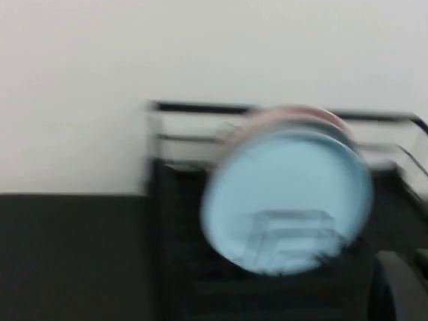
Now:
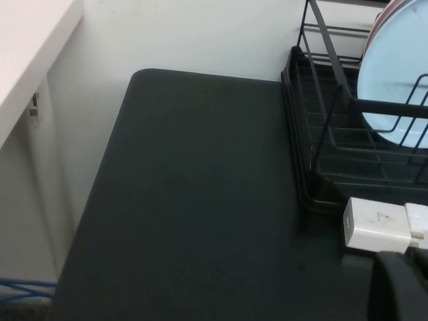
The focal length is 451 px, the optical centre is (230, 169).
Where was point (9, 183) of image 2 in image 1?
out of view
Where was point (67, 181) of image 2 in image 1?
out of view
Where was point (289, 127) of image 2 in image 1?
[149, 260]
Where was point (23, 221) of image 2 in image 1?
out of view
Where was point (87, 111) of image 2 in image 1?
out of view
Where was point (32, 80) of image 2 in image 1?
out of view
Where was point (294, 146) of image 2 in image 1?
[152, 286]
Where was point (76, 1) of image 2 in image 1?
out of view
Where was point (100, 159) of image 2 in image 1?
out of view
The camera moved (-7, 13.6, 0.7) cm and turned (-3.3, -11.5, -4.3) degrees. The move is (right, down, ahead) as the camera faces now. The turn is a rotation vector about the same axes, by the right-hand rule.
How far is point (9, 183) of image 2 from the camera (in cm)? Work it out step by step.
Same point in image 1: out of view, so can't triangulate
Estimated depth ≈ 82.6 cm
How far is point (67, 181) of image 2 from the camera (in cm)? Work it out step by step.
Same point in image 1: out of view, so can't triangulate
Estimated depth ≈ 87.3 cm
